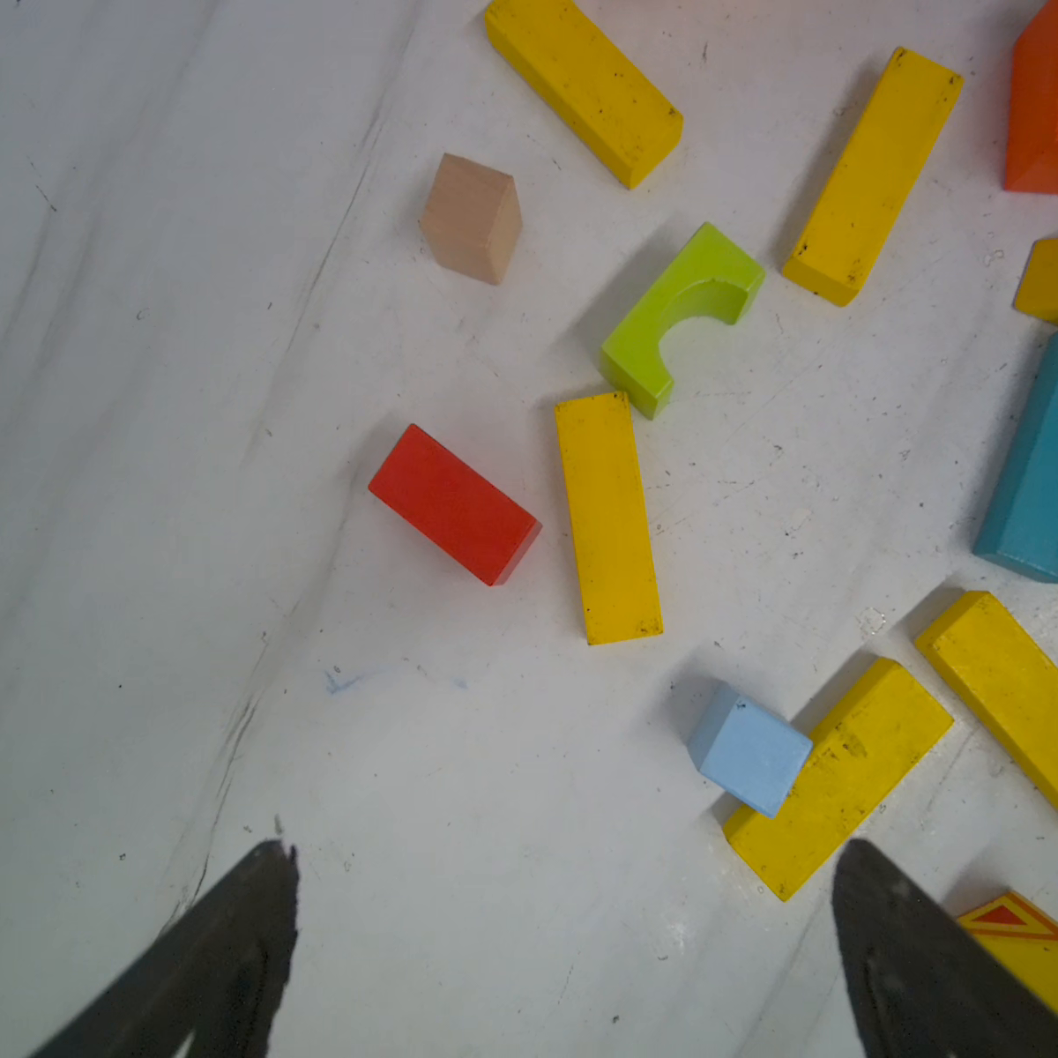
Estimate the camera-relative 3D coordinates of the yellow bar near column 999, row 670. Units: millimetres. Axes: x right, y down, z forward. 166, 48, 219
